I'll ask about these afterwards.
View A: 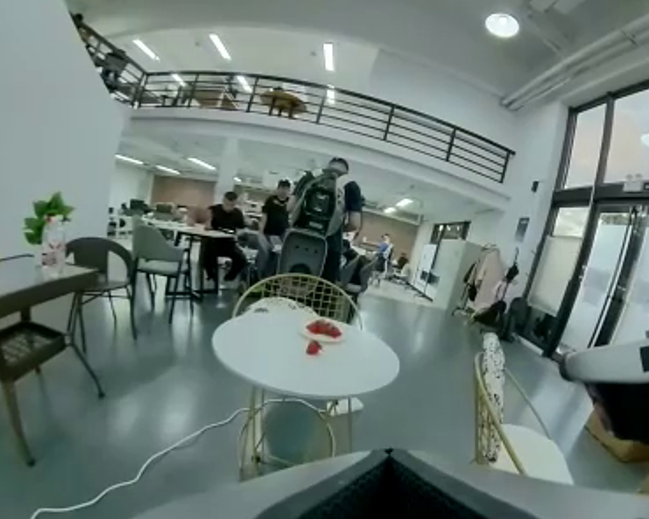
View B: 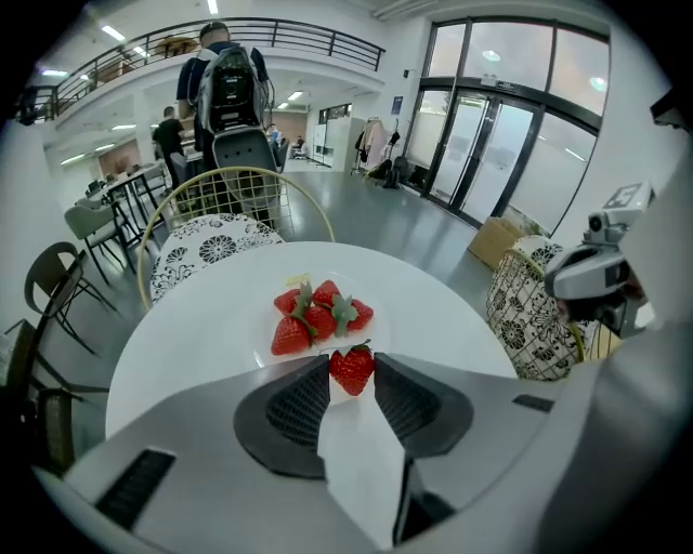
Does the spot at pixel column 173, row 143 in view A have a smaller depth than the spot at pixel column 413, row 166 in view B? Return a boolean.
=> False
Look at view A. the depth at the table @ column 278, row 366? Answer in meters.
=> 0.56 meters
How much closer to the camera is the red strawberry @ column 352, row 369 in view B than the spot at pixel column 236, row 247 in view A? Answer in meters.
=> 3.60 meters
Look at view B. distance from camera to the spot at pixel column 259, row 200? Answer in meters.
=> 0.47 meters
